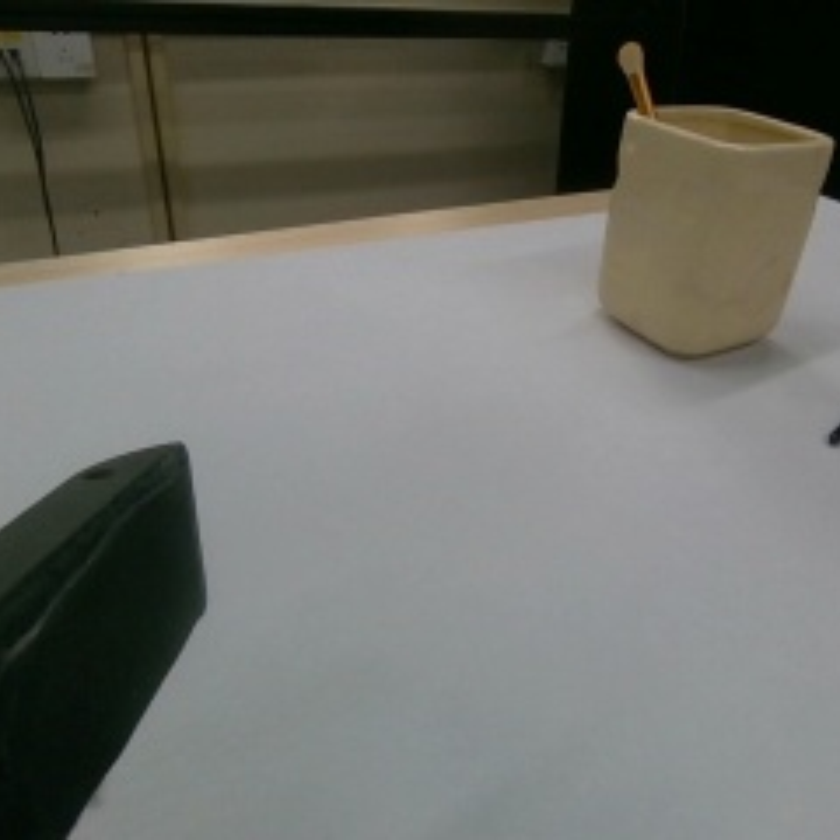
1. Looking at the picture, what's the actual width of the cup?
Close to 0.097 meters.
2. For this image, determine the depth of the cup.
Roughly 0.341 meters from the viewpoint.
